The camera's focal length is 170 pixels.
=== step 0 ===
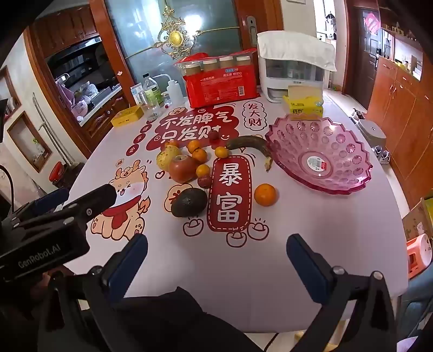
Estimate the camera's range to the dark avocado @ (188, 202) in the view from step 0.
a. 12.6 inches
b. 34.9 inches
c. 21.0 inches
a.
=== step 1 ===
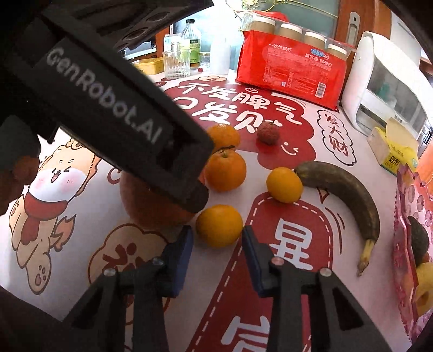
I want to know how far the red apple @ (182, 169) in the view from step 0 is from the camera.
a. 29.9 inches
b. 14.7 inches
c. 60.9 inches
b.
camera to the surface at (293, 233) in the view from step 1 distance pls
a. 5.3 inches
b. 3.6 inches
a.
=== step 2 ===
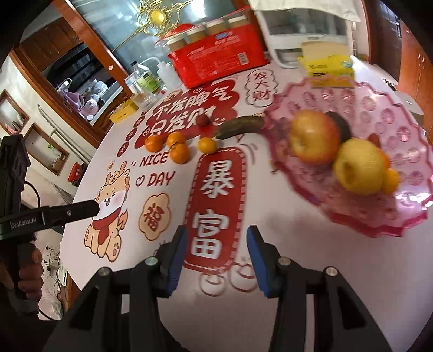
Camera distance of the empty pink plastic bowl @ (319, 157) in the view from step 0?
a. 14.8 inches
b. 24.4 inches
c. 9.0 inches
a.
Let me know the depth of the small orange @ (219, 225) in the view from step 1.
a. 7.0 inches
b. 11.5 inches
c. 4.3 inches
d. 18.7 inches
c.
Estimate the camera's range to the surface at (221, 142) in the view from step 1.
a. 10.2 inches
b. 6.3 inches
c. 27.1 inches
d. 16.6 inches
b.
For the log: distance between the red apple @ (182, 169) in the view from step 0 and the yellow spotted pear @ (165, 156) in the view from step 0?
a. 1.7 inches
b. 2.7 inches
b.
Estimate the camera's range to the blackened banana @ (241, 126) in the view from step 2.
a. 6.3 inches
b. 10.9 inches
b.
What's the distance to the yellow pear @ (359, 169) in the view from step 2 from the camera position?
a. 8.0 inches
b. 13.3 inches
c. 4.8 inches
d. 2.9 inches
c.
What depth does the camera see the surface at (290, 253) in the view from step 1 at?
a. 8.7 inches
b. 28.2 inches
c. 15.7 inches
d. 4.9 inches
d.
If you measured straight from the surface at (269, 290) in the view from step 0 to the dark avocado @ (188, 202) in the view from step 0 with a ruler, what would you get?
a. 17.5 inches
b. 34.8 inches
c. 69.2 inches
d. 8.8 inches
d.
